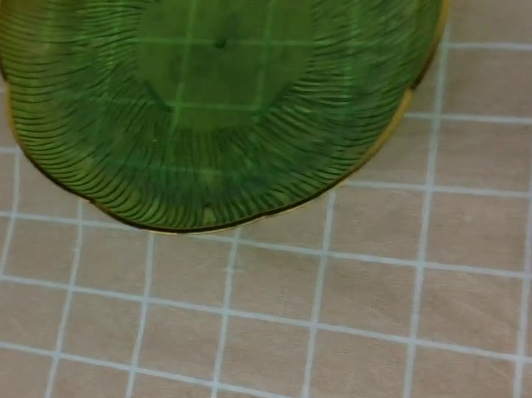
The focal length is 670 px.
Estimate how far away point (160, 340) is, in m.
0.36
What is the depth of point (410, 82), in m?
0.31
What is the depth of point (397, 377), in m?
0.33
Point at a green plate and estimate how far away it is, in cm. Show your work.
Position in the image: (206, 125)
Endpoints: (8, 117), (402, 117)
Size in pixels = 402 - 8 = 394 px
True size ≈ 21.2 cm
Distance from the camera = focal length × true size / size in pixels = 670 × 21.2 / 394 = 36.1 cm
